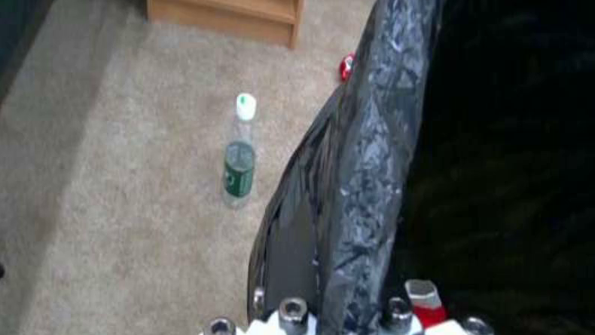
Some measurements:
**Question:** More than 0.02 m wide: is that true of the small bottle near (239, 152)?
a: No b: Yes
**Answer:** b

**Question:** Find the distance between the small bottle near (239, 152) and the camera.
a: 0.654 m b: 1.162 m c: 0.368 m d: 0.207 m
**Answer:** a

